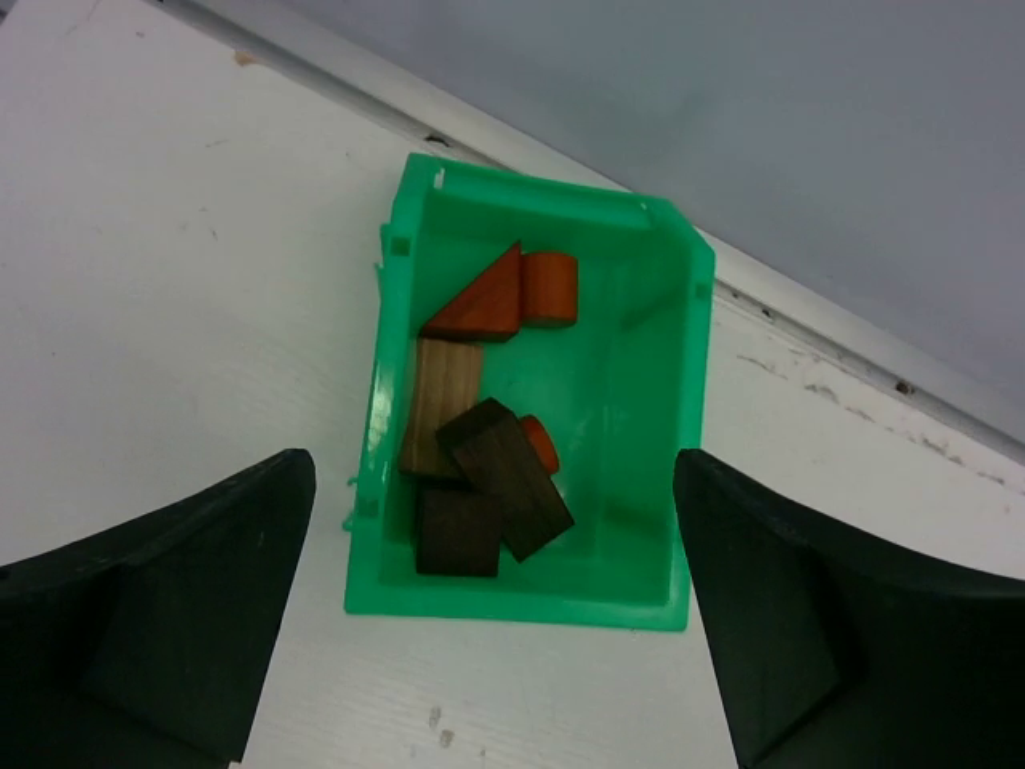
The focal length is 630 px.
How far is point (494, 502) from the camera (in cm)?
24.2
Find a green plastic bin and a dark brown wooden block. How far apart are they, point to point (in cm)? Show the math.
Green plastic bin: pixel (614, 383), depth: about 30.2 cm
Dark brown wooden block: pixel (486, 441), depth: about 24.6 cm
Gap across the image: about 6.3 cm
Depth gap = 30.2 - 24.6 = 5.6 cm
Total distance = sqrt(gap across the image^2 + depth gap^2) = sqrt(6.3^2 + 5.6^2) = 8.4 cm
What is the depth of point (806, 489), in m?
0.322
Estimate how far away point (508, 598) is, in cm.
21.5
